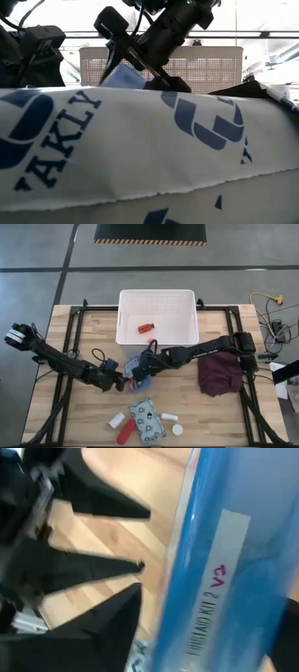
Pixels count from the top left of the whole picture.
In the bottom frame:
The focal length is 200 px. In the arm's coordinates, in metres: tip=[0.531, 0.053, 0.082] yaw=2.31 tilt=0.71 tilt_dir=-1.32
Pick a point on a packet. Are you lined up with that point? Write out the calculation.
Packet: pixel (243, 560)
Spot straight below the gripper: (250, 578)
Gap right in the picture ≈ 0.033 m, after correcting for the viewing angle (in raw pixels, the point is left of the landing spot)
Gap up in the picture ≈ 0.020 m
Picture right, in the arm's axes = (cos(yaw), sin(yaw)) = (cos(2.31), sin(2.31)) = (-0.674, 0.739)
Picture up, in the arm's axes = (-sin(yaw), cos(yaw)) = (-0.739, -0.674)
Move = gap right * picture right + gap up * picture up = 0.033 * (-0.674, 0.739) + 0.020 * (-0.739, -0.674) = (-0.037, 0.011) m
Goal = tip + move = (0.531, 0.053) + (-0.037, 0.011) = (0.494, 0.064) m
Length of the move = sqrt((-0.037)^2 + 0.011^2) = 0.039 m
Lined up (within 0.02 m)? 0.039 >= 0.02, so no
